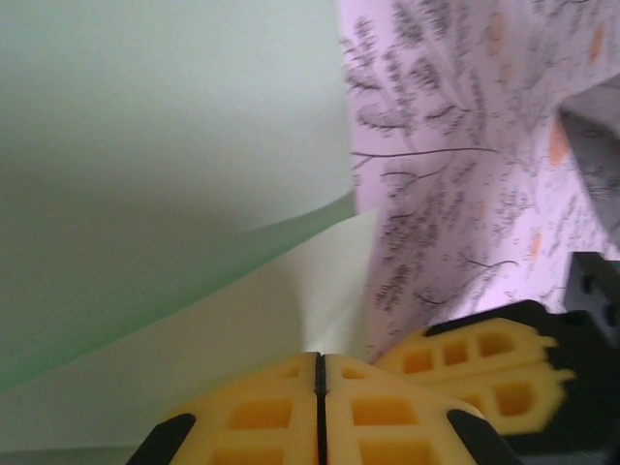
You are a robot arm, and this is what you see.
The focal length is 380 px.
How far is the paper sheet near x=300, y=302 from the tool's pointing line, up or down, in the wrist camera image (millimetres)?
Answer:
12 mm up
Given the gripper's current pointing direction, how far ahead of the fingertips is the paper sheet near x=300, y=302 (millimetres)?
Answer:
~12 mm
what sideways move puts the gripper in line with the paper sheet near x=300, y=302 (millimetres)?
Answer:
5 mm to the left
